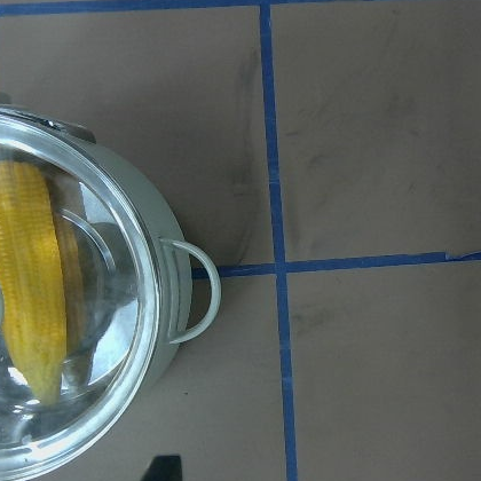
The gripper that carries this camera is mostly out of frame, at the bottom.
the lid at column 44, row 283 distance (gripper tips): 30 centimetres
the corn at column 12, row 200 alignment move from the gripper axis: 22 centimetres left, 8 centimetres up
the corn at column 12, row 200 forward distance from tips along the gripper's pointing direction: 22 centimetres
